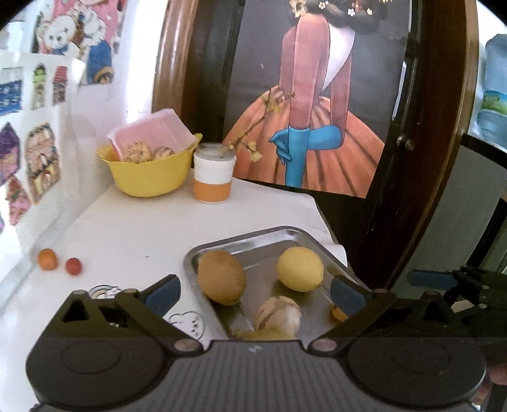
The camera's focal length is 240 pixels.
the yellow bowl vs the pale round fruit near (278,315) closest: the pale round fruit
the brown fruit near (222,277) width estimate: 5.5 centimeters
the white-and-orange cup major axis length: 12.2 centimeters
the white-and-orange cup/the steel tray farther from lens: the white-and-orange cup
the yellow lemon grip opening: 6.0 centimeters
measured depth of the brown fruit near (222,277): 25.0 centimeters
estimated width of the white-and-orange cup: 7.7 centimeters
